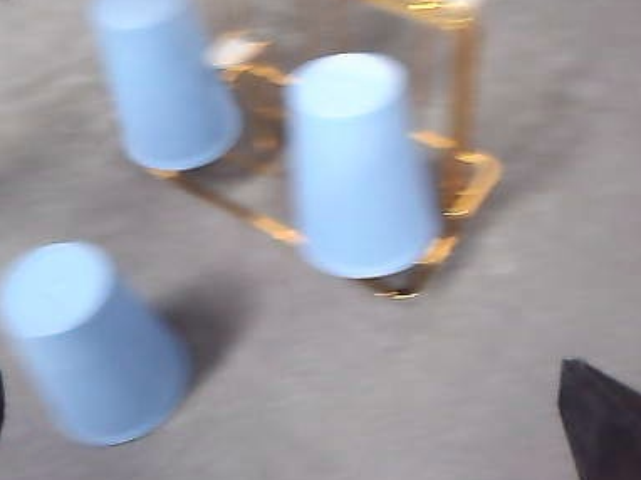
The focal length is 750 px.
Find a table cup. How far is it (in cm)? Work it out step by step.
Position in the image: (93, 343)
Opposite edges: (36, 387), (140, 297)
Span in the image = sqrt((140 - 36)^2 + (387 - 297)^2) = 138 px
Actual span: about 7.6 cm
Depth = focal length * actual span / span in the image = 750 * 7.6 / 138 = 41.3 cm
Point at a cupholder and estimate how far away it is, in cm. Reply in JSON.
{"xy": [452, 15], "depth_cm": 37.5}
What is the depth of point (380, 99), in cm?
37.9
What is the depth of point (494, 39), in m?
0.602
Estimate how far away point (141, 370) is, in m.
0.413
